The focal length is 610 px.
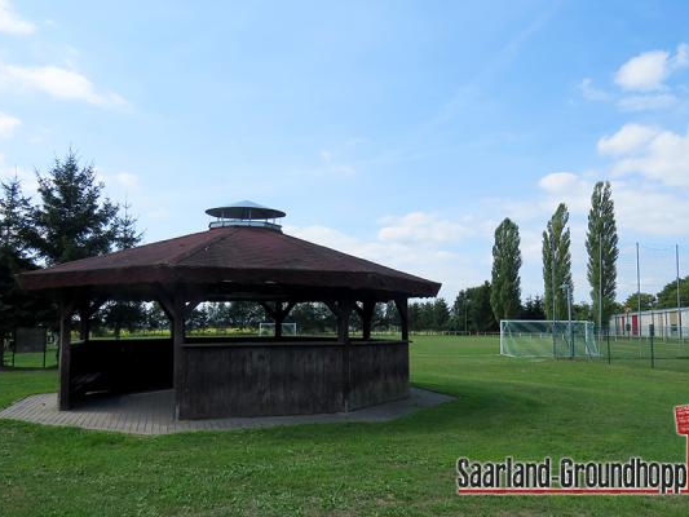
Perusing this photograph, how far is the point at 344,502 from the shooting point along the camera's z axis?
5.40 m

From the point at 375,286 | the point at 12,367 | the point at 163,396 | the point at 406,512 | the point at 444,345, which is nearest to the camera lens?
the point at 406,512

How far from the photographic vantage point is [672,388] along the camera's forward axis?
51.4 ft

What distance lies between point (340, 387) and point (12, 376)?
11.3 meters

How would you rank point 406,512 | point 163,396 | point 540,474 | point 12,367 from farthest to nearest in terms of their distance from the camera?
point 12,367 > point 163,396 > point 540,474 > point 406,512

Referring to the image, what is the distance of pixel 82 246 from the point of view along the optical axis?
22295 millimetres

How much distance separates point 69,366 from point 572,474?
858 cm

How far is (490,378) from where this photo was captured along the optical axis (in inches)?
733

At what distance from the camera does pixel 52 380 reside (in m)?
15.9

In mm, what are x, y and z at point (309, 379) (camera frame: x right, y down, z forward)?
(-596, 2067, 10514)

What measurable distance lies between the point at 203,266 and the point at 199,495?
4290 mm

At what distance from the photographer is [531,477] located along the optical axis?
630 cm

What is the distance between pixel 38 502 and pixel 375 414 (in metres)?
5.96

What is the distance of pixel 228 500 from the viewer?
544 centimetres

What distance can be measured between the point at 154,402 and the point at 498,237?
66925 millimetres

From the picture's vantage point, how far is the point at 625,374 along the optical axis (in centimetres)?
2015

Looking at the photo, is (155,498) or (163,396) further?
(163,396)

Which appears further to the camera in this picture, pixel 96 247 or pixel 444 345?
pixel 444 345

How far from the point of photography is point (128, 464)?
678 cm

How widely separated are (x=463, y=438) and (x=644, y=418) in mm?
3952

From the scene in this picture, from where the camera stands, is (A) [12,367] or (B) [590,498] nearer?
(B) [590,498]

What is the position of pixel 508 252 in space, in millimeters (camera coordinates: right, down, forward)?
(19603, -686, 73191)

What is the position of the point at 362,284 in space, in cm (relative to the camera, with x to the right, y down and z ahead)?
(30, 44, 1011)
